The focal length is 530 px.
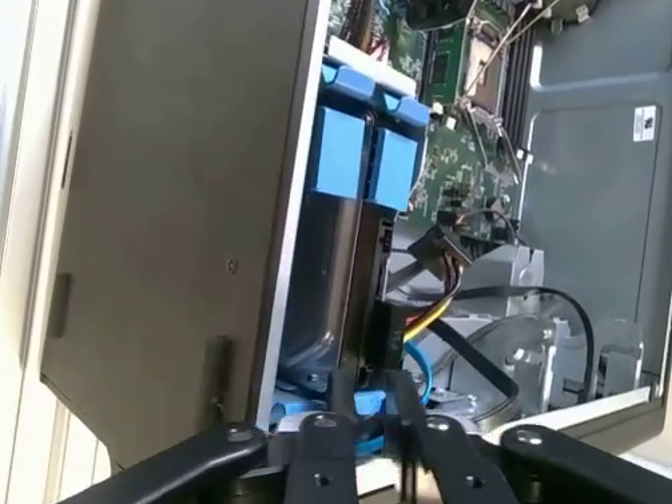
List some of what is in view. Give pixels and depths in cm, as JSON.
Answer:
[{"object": "disk", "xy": [341, 285], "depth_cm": 18.5}]

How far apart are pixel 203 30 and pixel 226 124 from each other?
0.142 feet

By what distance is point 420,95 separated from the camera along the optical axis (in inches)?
15.96

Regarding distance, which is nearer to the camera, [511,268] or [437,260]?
[437,260]

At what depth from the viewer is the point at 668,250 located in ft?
1.398

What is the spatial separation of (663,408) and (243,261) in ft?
1.349

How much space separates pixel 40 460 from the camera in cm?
27.0

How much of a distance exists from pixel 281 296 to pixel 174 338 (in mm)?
47

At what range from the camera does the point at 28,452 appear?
265 mm

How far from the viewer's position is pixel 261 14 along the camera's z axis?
6.03 inches

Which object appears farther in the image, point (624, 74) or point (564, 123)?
point (564, 123)

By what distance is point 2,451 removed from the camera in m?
0.257

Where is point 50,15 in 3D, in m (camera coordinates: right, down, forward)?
(-0.139, -0.115, 0.251)

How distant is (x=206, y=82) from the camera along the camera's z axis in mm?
172

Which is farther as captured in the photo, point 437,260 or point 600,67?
point 600,67

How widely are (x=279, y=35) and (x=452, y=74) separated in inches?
10.77

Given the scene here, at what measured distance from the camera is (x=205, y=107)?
17.1 cm

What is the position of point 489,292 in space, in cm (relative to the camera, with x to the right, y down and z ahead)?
(10.8, 2.8, 37.3)
